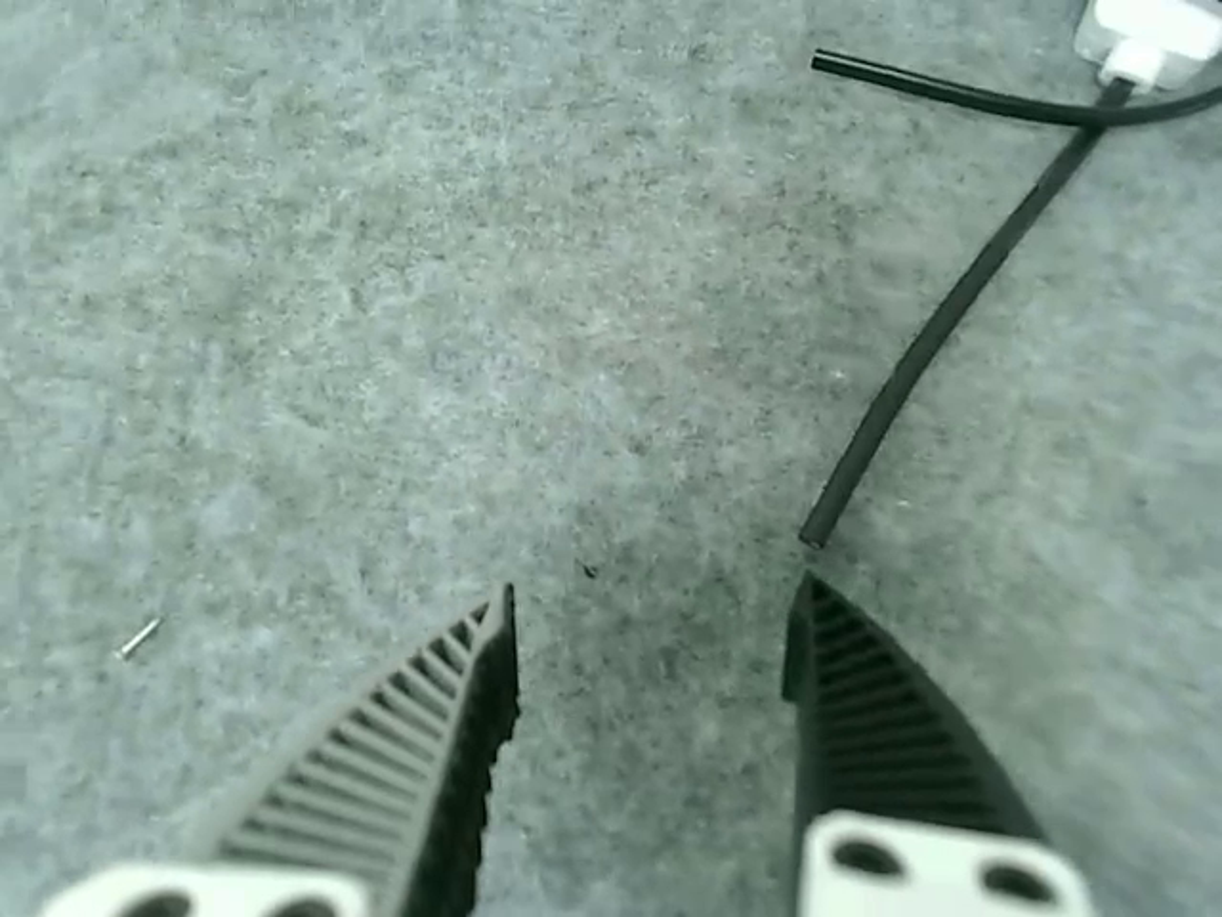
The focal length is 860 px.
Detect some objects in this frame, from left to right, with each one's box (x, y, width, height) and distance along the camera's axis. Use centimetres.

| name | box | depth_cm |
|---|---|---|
| white plastic connector | [796, 812, 298, 105] | 7.5 |
| black cable | [800, 80, 332, 466] | 18.2 |
| white plastic connector | [1075, 0, 147, 92] | 19.2 |

